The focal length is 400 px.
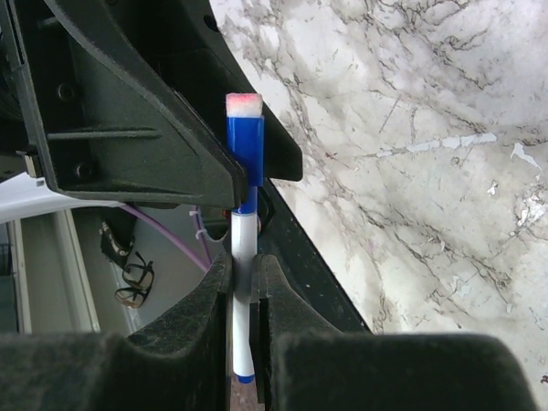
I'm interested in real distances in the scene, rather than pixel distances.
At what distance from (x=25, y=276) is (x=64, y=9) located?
2.242 m

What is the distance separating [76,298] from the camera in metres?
2.154

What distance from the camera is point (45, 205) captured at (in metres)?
0.403

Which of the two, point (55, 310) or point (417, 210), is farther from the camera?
point (55, 310)

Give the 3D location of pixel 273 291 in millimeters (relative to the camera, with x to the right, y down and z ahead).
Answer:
(0, 22, 102)

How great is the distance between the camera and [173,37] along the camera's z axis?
0.535 feet

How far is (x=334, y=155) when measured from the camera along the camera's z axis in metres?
0.353

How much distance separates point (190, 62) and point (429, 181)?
0.626 feet

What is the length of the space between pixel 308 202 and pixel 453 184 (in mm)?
146

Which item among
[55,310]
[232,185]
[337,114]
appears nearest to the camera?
[232,185]

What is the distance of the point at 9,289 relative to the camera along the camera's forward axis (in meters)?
1.902

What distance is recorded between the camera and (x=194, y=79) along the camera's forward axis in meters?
0.163

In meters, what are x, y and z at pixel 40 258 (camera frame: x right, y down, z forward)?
(-1.389, 0.317, 2.308)

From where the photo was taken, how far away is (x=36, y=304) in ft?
6.825

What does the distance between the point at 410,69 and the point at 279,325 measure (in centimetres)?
26.1

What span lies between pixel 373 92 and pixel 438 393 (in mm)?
310

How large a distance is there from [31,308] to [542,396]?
2.372 meters

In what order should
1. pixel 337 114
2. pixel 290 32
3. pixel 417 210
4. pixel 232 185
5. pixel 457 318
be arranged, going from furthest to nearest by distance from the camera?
1. pixel 290 32
2. pixel 337 114
3. pixel 417 210
4. pixel 457 318
5. pixel 232 185

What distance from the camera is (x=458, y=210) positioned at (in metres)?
0.265

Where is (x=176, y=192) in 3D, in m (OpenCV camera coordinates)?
(-0.034, -0.005, 0.137)

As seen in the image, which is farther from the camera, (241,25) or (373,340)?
(241,25)

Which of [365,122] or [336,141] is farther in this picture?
[336,141]

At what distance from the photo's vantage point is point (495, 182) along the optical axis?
245mm
